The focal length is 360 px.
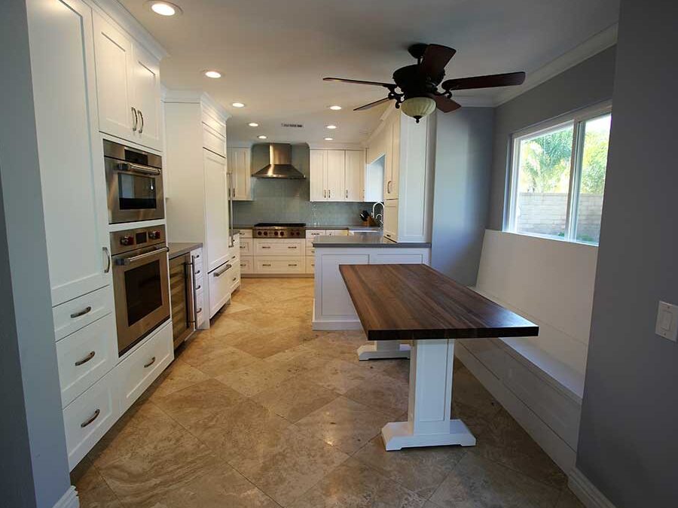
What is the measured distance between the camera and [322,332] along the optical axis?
3816mm

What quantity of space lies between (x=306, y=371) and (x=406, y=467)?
124 centimetres

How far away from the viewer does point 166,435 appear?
2.12 metres

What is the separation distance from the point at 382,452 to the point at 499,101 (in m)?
3.31

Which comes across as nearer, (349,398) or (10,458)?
(10,458)

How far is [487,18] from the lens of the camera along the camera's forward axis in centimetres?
210

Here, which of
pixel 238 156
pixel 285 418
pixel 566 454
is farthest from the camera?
pixel 238 156

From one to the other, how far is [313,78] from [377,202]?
3709 millimetres

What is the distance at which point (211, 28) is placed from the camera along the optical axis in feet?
7.47

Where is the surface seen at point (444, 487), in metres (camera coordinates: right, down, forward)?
(0.51, 1.12, 1.73)

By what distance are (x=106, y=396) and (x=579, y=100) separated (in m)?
3.49

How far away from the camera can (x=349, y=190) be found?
663 cm

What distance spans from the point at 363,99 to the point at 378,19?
5.25 ft

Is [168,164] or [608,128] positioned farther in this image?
[168,164]

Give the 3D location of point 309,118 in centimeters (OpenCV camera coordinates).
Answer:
(-37, -172, 460)

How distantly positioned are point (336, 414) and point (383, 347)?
38.6 inches

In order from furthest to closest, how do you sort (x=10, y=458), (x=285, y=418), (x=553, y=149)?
(x=553, y=149) > (x=285, y=418) > (x=10, y=458)

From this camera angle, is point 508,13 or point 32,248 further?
point 508,13

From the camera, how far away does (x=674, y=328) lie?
1.20 meters

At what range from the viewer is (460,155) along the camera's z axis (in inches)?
145

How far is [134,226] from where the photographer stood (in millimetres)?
2277

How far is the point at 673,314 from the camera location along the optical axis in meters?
1.21

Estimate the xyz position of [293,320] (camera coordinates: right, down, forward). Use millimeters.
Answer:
(-523, 776, 4197)
